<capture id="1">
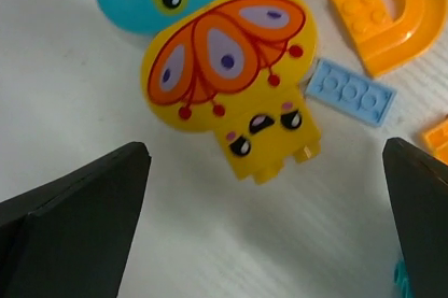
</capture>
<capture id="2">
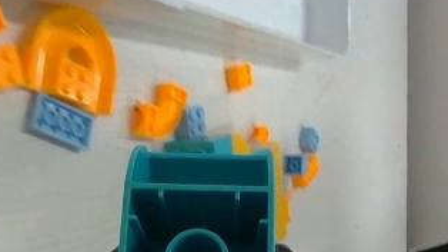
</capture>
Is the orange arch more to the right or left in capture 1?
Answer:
Right.
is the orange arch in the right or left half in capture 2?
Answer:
Left.
